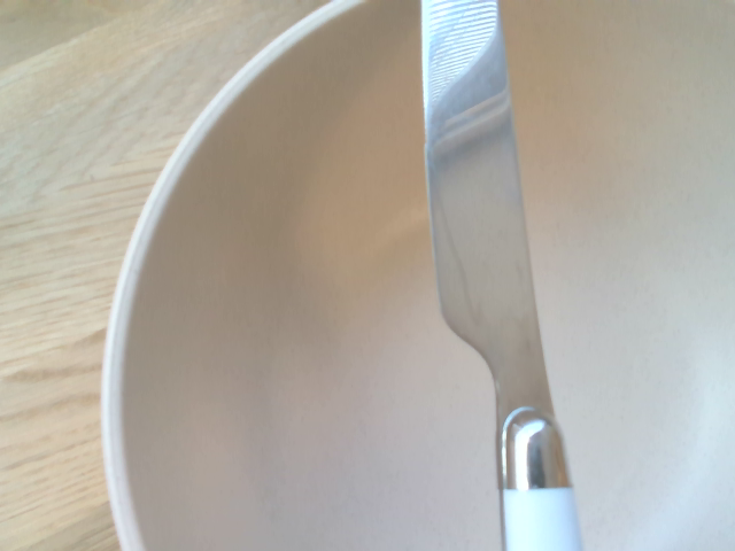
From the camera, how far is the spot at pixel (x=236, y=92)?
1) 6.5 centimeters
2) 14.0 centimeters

2) 14.0 centimeters

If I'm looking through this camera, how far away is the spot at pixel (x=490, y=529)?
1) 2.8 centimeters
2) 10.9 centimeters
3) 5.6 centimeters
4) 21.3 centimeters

4) 21.3 centimeters

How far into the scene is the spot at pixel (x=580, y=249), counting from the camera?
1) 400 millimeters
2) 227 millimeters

2) 227 millimeters

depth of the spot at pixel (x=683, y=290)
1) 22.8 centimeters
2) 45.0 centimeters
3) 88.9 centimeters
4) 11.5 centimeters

1) 22.8 centimeters

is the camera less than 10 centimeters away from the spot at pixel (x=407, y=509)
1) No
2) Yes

1) No

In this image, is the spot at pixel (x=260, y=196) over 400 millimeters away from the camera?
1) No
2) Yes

1) No

